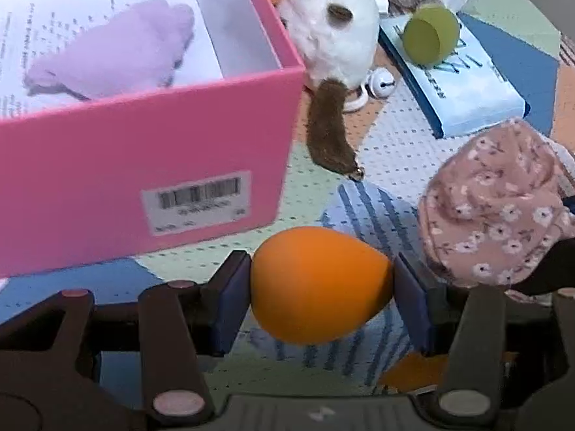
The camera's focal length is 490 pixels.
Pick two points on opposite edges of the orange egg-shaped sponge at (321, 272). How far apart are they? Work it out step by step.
True size ≈ 3.7 cm
Edge pixels: (321, 227), (321, 343)
Size in pixels = 343 − 227 = 116 px
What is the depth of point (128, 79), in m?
0.276
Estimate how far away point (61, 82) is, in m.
0.280
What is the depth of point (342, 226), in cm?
26.7
